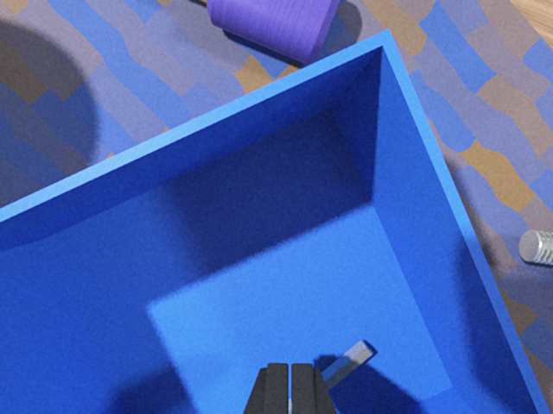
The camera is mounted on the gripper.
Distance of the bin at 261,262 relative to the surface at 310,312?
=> 27 millimeters.
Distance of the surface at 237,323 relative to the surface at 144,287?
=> 37 millimeters.
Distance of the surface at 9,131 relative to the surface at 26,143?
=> 7 millimeters.
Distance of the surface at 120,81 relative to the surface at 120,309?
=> 85 millimeters.
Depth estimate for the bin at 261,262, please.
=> 150 millimeters.
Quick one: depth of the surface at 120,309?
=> 151 millimeters.
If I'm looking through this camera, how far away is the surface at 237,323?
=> 151 millimeters.
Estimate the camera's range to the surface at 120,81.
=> 147 millimeters.
